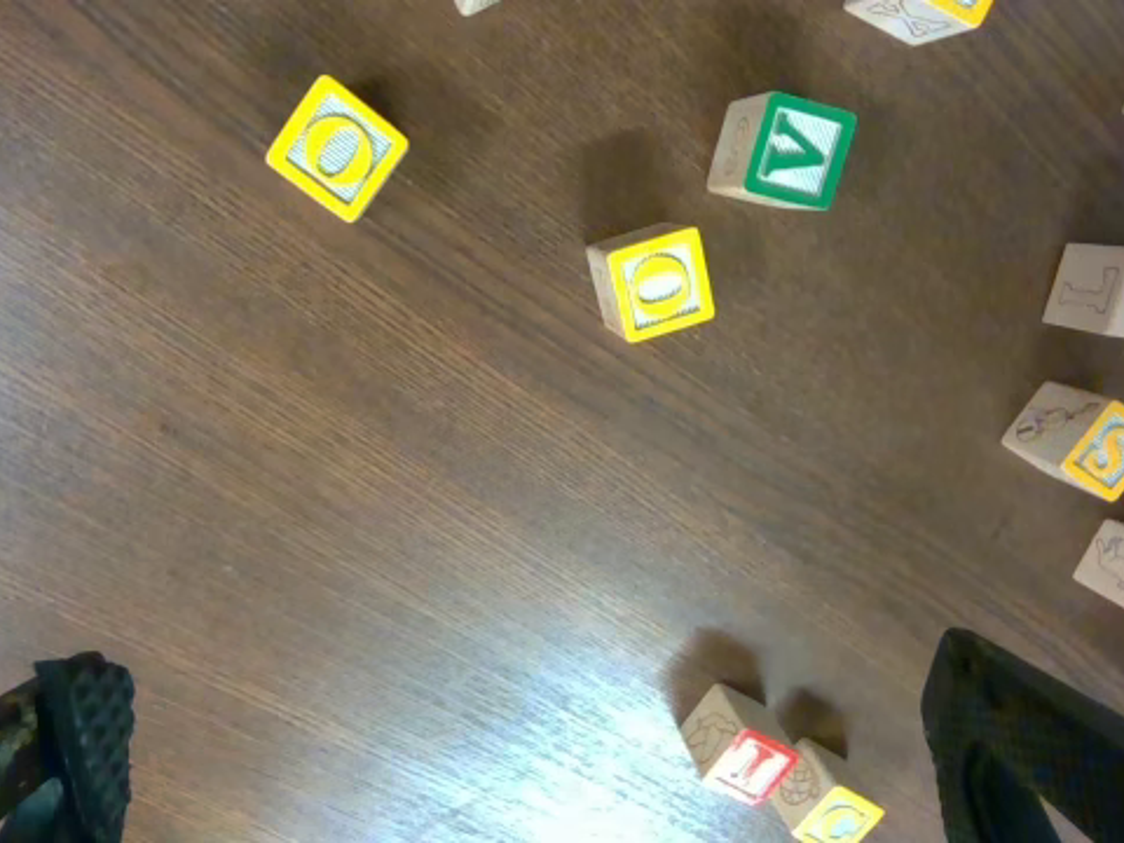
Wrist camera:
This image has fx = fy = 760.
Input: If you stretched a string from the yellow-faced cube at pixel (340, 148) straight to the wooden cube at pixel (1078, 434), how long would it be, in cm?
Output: roughly 27.7 cm
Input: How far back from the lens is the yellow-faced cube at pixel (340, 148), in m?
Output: roughly 0.218 m
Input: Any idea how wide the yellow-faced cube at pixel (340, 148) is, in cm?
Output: roughly 3.1 cm
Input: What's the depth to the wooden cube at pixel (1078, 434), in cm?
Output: roughly 27.7 cm
